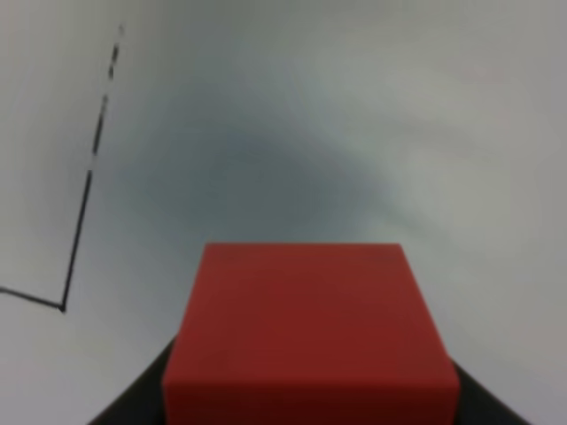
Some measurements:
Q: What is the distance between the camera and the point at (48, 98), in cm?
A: ~23.5 cm.
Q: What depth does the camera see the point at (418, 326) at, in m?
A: ~0.100 m.
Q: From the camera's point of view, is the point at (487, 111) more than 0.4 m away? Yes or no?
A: No.
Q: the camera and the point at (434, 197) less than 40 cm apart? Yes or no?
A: Yes.
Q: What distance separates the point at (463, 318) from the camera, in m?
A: ~0.240 m.
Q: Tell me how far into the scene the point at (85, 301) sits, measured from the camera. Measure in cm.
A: ~25.3 cm.
